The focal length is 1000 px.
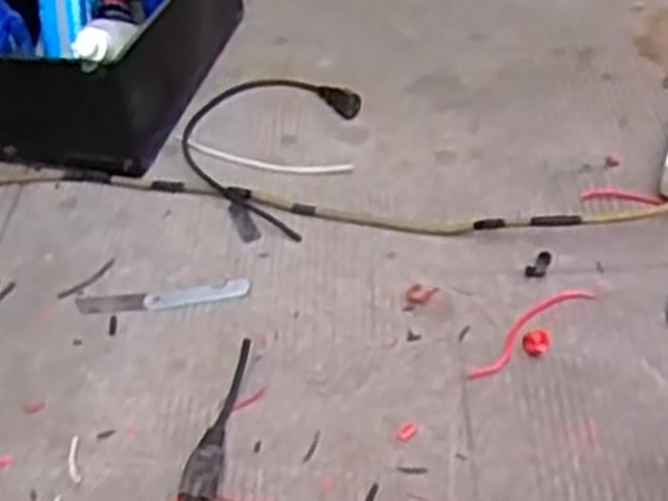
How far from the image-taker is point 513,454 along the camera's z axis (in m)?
0.695

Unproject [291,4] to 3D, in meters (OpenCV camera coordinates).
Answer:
(-0.050, -0.287, 1.171)

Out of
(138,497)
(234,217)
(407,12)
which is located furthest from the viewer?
(407,12)

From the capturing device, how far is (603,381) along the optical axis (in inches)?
29.13

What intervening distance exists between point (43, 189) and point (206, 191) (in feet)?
0.543

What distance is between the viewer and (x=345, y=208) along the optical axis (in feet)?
2.944

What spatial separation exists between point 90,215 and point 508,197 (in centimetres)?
38.3

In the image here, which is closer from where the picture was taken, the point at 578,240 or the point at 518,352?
the point at 518,352

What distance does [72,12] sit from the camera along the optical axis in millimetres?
1012

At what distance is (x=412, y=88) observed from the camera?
1042 millimetres

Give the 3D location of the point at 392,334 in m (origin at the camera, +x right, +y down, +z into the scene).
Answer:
(0.045, 0.066, 0.786)

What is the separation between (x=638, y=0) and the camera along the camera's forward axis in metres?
1.117

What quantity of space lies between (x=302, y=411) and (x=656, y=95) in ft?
1.661

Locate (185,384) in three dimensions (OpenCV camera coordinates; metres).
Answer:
(-0.114, 0.103, 0.768)

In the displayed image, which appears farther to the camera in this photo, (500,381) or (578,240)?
(578,240)

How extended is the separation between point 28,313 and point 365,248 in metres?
0.289

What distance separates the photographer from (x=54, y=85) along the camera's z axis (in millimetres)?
907

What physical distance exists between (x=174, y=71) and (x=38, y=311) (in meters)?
0.357

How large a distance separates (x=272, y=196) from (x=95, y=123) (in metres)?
0.176

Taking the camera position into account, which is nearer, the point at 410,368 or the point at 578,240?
the point at 410,368

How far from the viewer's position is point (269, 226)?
887 mm

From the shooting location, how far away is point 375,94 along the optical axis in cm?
101.9

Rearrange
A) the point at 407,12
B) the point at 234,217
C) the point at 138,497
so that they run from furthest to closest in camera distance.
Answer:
the point at 407,12 → the point at 234,217 → the point at 138,497
